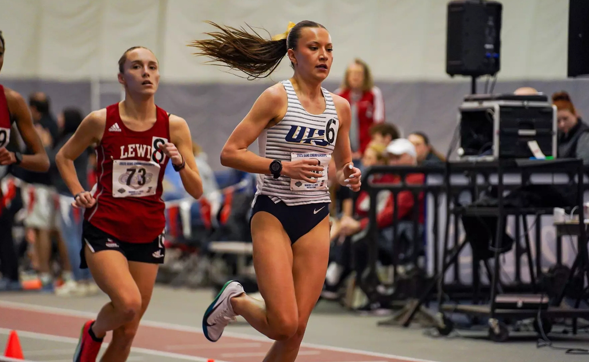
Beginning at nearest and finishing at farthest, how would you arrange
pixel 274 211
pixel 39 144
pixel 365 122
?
1. pixel 274 211
2. pixel 39 144
3. pixel 365 122

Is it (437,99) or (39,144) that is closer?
(39,144)

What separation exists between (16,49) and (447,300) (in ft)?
50.5

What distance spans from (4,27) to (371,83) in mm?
11902

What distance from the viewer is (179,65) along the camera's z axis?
1164 inches

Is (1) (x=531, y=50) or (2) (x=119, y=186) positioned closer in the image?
(2) (x=119, y=186)

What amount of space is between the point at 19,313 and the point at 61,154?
7901mm

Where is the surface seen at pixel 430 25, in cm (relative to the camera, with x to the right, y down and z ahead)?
(201, -230, 2599)

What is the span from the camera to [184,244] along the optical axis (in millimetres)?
24043

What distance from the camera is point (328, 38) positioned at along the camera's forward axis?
30.1 feet

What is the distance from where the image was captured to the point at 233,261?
23.8 meters

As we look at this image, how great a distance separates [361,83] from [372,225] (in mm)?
3554

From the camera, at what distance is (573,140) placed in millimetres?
15850

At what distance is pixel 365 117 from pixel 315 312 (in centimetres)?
351

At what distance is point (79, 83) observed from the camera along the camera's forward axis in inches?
1203

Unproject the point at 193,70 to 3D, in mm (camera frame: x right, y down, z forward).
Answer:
(-1711, -1863, 29589)

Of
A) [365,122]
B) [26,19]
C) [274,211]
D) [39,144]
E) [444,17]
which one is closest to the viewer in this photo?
[274,211]

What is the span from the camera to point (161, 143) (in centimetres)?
1019

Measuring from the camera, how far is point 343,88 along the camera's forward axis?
21048mm

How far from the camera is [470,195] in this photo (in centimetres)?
1804

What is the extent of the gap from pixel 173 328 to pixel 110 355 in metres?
6.08

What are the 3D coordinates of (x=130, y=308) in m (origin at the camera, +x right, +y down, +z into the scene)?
(-0.90, 0.70, 9.65)
